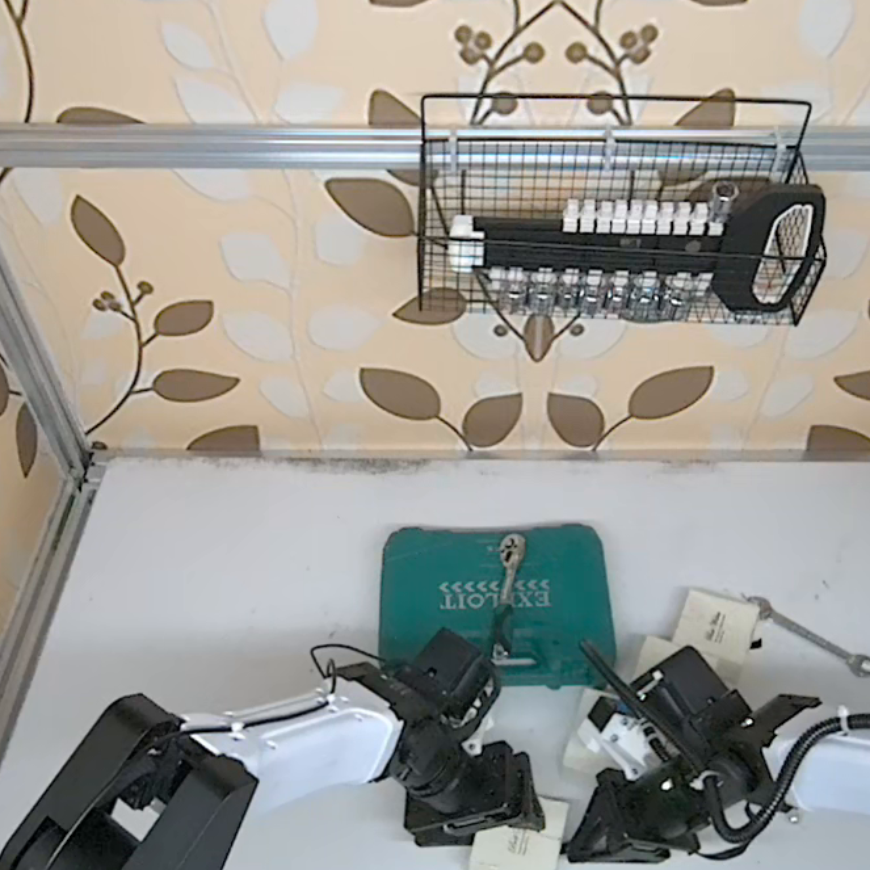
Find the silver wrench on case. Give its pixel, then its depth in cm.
(511, 550), 104.8 cm
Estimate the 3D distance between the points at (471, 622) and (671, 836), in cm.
31.3
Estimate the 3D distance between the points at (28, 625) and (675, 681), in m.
0.775
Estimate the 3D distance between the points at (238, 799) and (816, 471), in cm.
95.6
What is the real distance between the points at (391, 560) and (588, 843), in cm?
37.0
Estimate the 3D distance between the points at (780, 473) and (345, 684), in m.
0.752
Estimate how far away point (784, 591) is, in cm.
109.0
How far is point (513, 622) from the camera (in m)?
0.994
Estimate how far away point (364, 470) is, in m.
1.218
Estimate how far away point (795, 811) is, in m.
0.670
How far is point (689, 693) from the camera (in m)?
0.757
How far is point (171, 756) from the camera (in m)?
0.526
